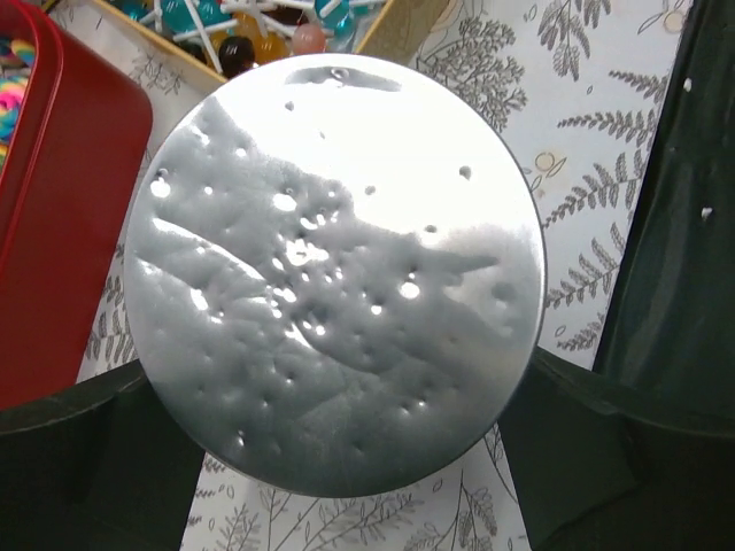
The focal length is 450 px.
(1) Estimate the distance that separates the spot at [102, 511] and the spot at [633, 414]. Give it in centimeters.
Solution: 9.3 centimeters
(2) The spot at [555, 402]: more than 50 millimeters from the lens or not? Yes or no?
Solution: Yes
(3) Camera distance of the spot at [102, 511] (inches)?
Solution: 3.1 inches
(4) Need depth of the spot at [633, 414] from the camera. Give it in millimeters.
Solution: 75 millimeters
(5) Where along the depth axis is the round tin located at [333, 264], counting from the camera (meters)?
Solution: 0.091 meters
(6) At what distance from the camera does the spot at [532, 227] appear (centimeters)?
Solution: 8.4 centimeters
